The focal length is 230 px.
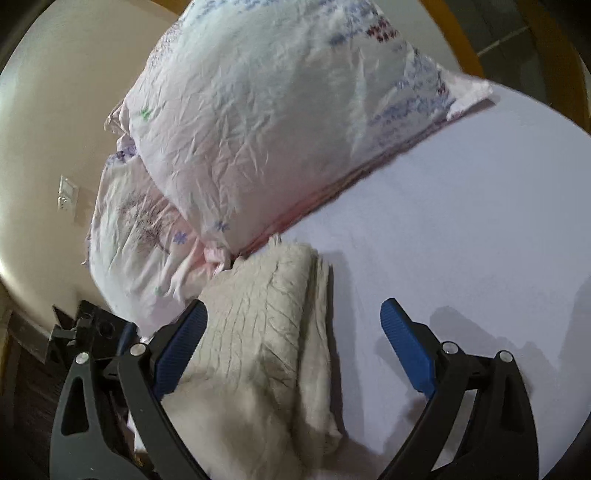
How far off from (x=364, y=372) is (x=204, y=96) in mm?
290

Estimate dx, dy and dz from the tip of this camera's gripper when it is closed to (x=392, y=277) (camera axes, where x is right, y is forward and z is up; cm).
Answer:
(7.6, 3.6, 1.0)

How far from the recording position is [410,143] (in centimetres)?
21.8

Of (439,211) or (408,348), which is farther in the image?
(439,211)

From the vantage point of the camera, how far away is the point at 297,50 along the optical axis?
0.508 feet

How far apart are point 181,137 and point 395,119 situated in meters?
0.242

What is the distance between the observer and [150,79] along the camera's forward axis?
0.676 feet

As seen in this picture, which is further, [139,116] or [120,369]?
[139,116]

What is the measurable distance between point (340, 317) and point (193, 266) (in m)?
0.298

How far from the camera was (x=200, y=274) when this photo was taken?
15.04 inches

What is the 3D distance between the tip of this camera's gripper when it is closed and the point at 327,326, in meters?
0.069

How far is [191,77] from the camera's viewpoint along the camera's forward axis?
18.2 cm

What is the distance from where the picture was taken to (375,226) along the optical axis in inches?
8.01

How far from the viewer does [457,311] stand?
0.374 ft

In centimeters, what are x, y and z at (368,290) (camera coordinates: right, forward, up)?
(6.1, 17.4, -3.8)

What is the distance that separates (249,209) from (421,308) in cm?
22.4

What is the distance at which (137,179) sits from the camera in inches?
13.10

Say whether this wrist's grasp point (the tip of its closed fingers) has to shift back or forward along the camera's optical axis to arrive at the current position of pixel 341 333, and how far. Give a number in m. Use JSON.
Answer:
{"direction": "forward", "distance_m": 0.040}

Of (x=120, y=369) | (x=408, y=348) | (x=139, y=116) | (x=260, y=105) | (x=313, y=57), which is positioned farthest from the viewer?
(x=139, y=116)

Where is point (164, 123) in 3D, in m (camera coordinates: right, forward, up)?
(-0.160, 0.222, 0.150)

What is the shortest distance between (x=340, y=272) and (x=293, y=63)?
0.204 m

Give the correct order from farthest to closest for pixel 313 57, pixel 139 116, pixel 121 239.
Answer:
pixel 121 239 → pixel 139 116 → pixel 313 57

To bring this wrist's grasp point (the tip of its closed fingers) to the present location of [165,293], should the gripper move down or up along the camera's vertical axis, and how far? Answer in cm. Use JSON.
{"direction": "down", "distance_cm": 6.5}

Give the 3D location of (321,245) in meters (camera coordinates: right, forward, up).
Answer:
(0.030, 0.245, -0.002)

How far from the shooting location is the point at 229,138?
0.712 feet

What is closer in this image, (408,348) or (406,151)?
(408,348)

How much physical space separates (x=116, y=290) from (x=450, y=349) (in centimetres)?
62.4
